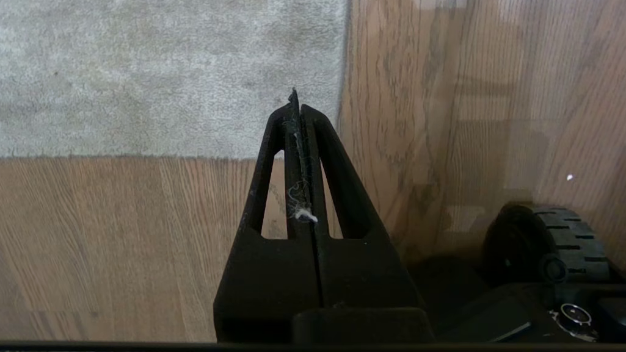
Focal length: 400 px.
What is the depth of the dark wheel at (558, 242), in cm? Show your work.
Real span ≈ 13.4 cm
Edges: (484, 244), (600, 242)
Apparent span = √((600 − 484)² + (244 − 242)²) = 116 px
Depth = focal length × real span ÷ apparent span = 400 × 13.4 ÷ 116 = 46.2 cm
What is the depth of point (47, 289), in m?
0.630
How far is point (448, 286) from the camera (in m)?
0.506
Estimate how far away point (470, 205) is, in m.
0.537
